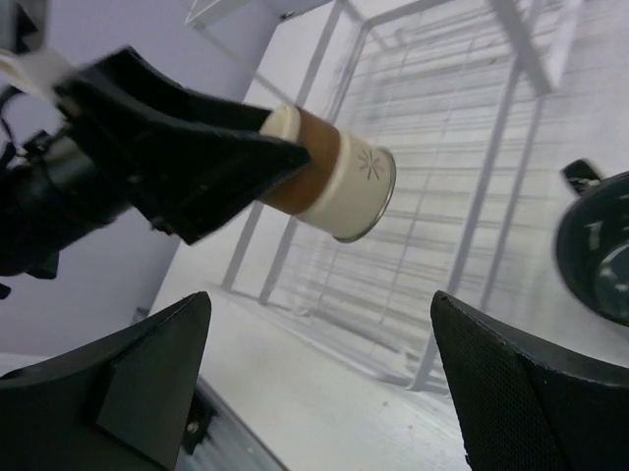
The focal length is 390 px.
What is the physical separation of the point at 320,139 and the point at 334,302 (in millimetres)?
254

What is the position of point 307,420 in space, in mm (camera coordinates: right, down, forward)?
(-17, 194, 416)

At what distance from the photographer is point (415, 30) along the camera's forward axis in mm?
518

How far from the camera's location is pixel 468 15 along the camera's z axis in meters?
0.462

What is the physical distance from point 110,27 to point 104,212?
64.7 cm

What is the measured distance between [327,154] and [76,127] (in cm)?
13.1

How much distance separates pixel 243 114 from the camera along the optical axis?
0.268 meters

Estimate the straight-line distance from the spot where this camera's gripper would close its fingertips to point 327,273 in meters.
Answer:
0.325

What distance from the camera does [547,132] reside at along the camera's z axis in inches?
13.55

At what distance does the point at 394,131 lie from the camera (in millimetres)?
480

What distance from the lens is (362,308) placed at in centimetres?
41.8

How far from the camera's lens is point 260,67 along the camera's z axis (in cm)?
84.2

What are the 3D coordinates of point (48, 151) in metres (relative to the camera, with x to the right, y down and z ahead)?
(-0.154, -0.051, 0.215)

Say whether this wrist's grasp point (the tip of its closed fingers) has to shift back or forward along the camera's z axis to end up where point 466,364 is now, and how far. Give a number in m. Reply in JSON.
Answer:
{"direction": "back", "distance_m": 0.035}

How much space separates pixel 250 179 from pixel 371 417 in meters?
0.267

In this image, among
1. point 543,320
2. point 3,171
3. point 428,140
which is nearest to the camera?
point 3,171

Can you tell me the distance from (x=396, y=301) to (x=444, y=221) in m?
0.094

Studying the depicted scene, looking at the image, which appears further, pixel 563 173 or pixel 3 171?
pixel 563 173

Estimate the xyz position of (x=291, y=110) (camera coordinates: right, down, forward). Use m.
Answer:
(-0.019, -0.080, 0.236)

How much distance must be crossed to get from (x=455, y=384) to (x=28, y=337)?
32.38 inches

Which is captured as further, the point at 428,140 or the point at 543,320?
the point at 428,140

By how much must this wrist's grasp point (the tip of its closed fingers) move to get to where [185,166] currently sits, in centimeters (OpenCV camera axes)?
(-6.9, -5.6, 4.8)

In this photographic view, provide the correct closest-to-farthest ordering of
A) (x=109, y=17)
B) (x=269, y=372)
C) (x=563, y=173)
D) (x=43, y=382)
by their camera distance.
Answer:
(x=43, y=382)
(x=563, y=173)
(x=269, y=372)
(x=109, y=17)

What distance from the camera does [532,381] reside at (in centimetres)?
7.9

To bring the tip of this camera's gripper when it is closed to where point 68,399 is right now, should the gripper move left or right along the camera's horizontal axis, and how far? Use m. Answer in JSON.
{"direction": "left", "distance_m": 0.041}

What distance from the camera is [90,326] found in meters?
0.760

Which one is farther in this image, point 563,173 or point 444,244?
point 444,244
